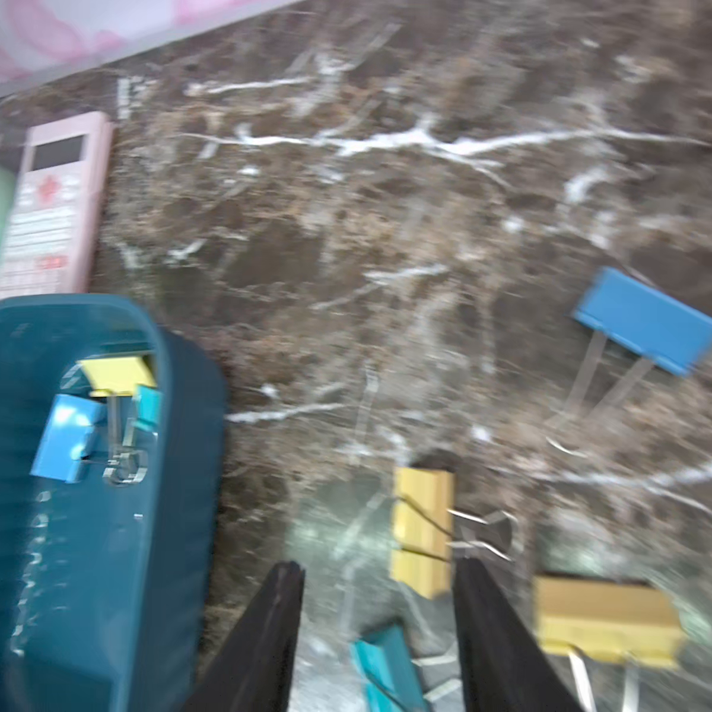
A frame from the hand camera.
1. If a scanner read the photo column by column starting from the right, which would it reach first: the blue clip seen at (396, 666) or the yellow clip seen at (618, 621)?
The yellow clip.
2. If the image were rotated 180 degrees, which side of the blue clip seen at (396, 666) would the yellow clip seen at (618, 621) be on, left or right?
Left.
